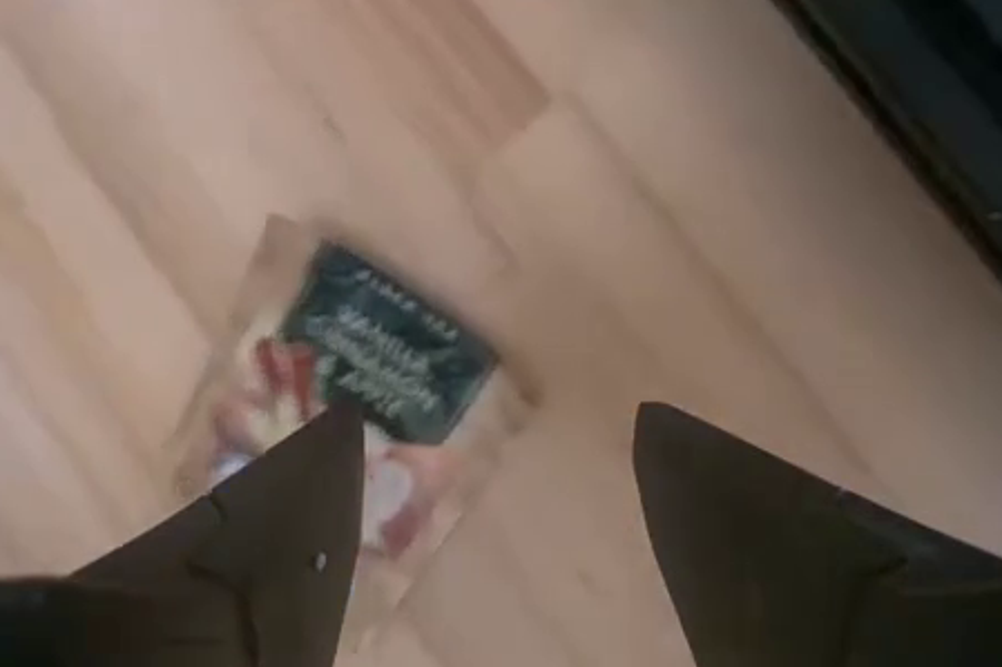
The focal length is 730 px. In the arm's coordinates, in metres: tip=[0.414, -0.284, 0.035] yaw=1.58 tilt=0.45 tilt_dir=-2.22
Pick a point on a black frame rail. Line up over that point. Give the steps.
Black frame rail: at (980, 150)
Spot straight below the gripper: (557, 388)
Gap right in the image ≈ 0.064 m
Gap up in the image ≈ 0.043 m
Image right, in the arm's axes = (cos(yaw), sin(yaw)) = (cos(1.58), sin(1.58)) = (-0.009, 1.000)
Image up, in the arm's axes = (-sin(yaw), cos(yaw)) = (-1.000, -0.009)
Move = gap right × image right + gap up × image up = 0.064 × (-0.009, 1.000) + 0.043 × (-1.000, -0.009) = (-0.044, 0.064) m
Target = tip + move = (0.414, -0.284) + (-0.044, 0.064) = (0.370, -0.220) m
Distance to move = √((-0.044)² + 0.064²) = 0.078 m
Lined up before moving (within 0.02 m)? 0.078 ≥ 0.02, so no
